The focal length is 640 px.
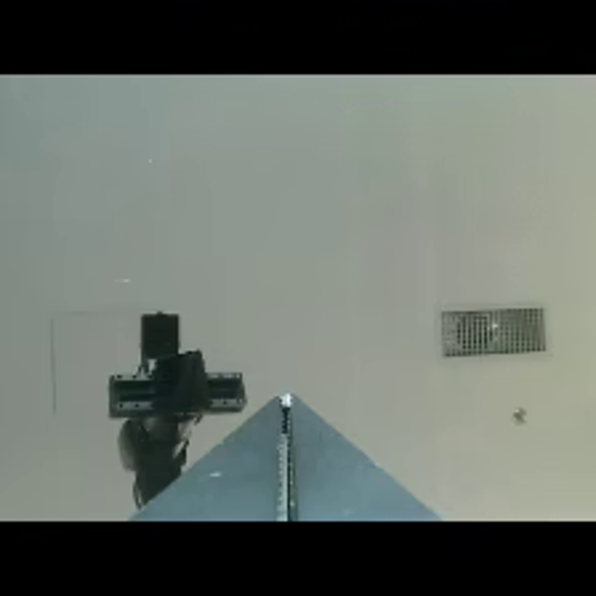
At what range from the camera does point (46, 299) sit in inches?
14.57

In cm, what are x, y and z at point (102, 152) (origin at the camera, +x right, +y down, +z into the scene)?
(-10.4, -9.2, 37.8)

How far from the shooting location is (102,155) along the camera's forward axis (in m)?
0.378

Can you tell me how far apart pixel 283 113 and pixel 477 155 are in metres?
0.130

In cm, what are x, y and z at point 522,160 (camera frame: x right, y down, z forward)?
(16.2, -9.7, 42.2)

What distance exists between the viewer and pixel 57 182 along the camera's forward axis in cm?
37.4

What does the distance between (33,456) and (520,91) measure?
0.382 metres

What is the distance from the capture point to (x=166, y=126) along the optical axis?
15.12 inches

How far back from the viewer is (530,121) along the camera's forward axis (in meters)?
0.423

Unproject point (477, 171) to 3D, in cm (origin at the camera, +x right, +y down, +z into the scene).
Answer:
(13.0, -8.9, 41.5)

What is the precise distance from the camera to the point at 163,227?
0.381 metres

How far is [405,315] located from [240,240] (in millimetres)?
116

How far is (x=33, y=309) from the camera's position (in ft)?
1.211

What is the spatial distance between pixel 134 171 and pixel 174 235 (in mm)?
45

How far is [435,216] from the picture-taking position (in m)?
0.410

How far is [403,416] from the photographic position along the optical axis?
418 millimetres

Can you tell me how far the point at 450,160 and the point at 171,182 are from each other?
179 mm

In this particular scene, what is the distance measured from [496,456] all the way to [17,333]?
1.053ft
